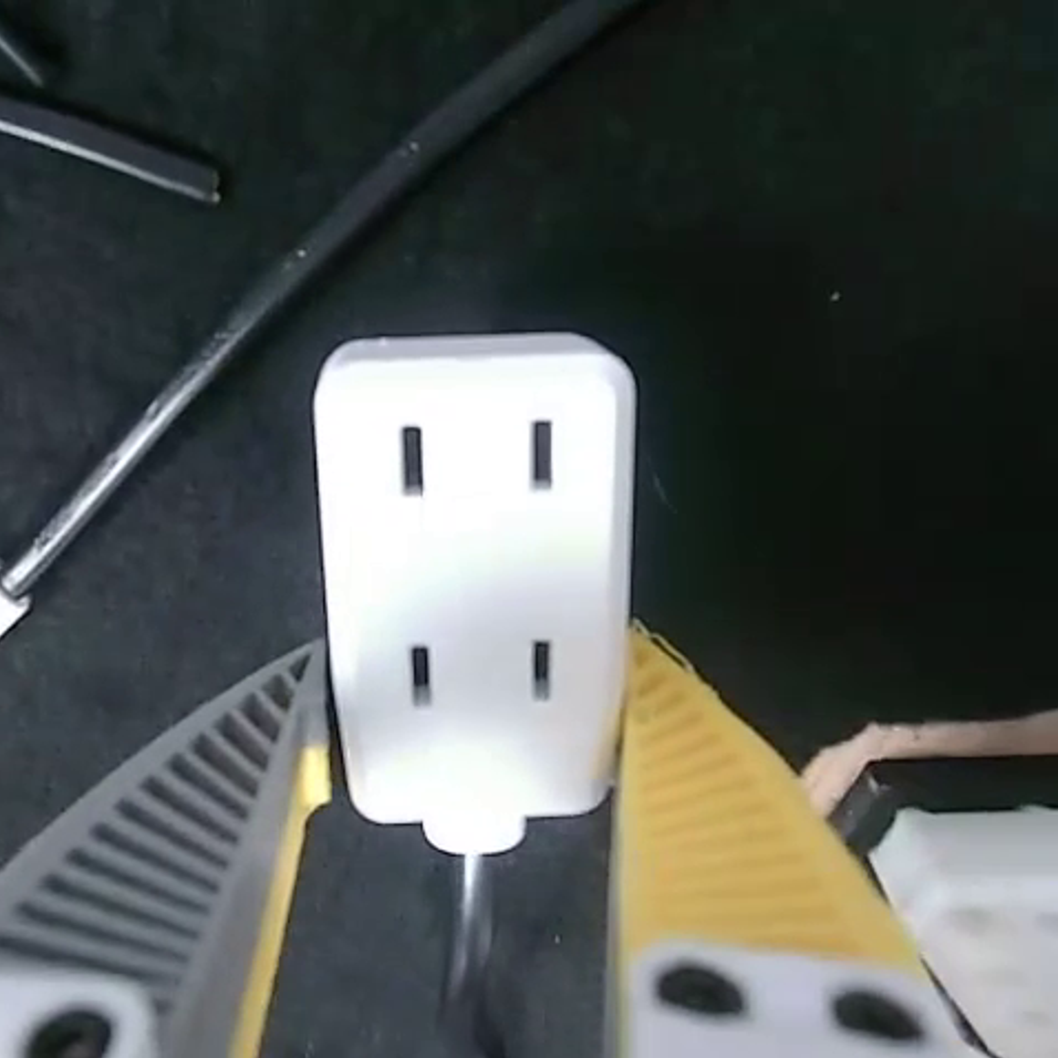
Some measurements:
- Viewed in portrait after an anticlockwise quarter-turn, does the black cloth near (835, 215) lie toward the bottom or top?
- top
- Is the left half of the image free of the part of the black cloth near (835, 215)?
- yes
